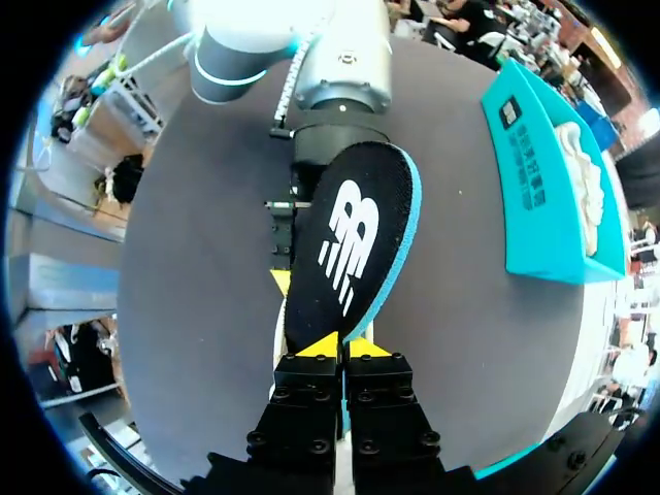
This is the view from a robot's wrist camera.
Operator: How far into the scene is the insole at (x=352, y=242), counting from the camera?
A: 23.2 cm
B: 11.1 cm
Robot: B
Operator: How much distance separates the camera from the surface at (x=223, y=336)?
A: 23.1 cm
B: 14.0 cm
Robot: A
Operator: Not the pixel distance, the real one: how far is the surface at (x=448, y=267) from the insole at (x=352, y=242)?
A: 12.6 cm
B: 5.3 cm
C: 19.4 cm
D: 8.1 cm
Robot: C
